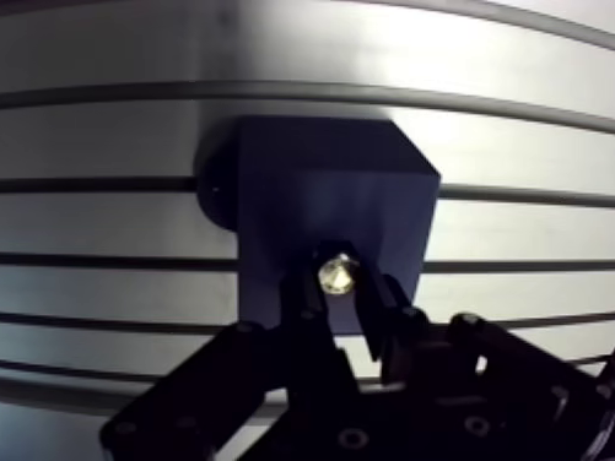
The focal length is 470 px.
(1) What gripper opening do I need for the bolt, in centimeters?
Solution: 1.2 cm
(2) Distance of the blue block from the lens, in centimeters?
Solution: 16.8 cm
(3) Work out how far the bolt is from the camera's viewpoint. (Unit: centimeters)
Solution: 16.9 cm
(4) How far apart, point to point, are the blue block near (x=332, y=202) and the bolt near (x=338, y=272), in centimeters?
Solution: 2.5 cm
